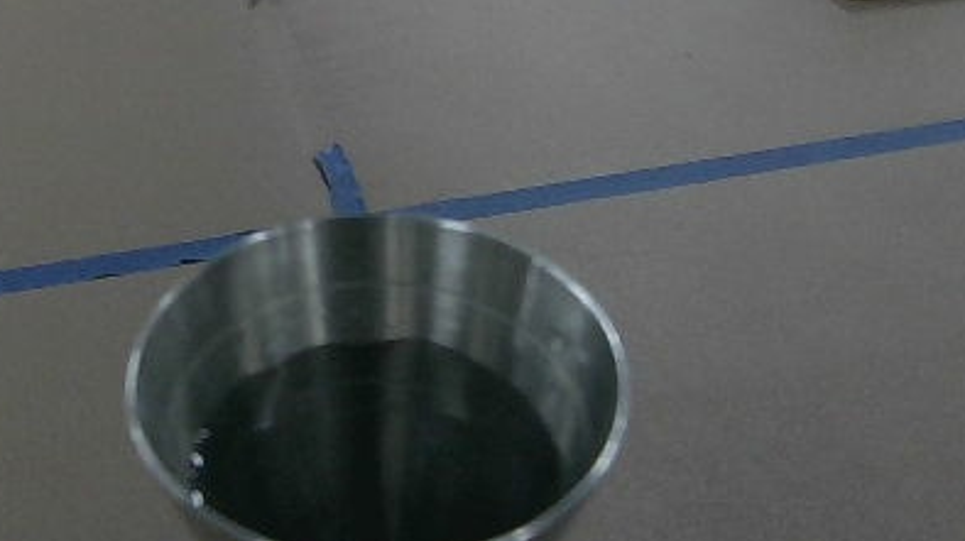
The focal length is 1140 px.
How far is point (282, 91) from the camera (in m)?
0.388
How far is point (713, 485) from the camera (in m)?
0.241
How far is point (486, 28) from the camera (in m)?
0.421
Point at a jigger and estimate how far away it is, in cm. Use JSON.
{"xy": [375, 414], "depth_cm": 17.0}
